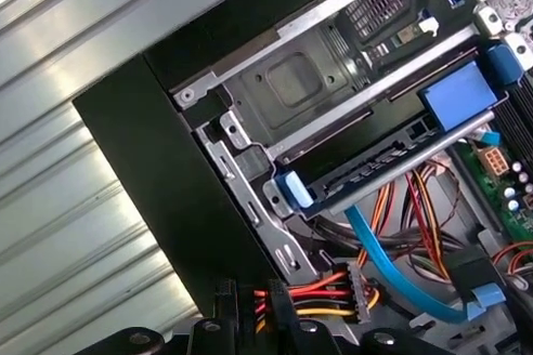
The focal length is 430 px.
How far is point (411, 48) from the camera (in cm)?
25.6
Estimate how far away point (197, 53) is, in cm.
17.5
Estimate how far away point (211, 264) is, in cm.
17.5
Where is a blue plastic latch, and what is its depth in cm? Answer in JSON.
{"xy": [457, 96], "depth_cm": 18.6}
